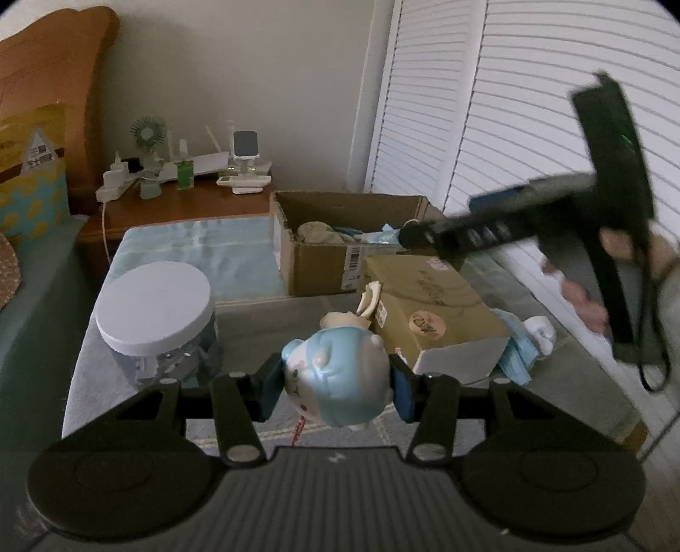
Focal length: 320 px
Seen from the camera, which is farther off, point (334,176) or point (439,206)? -> Point (334,176).
Which object, point (80,317) or point (248,353), has more distance to the camera? -> Point (80,317).
How much distance separates the camera from point (422,448)? -> 61 mm.
Which has more distance from the camera: point (280,303) or point (430,336)? -> Point (280,303).
Point (80,317) and point (248,353): distance? -> 542 mm.
Point (439,206) to point (422,448), how far? -> 633 mm.
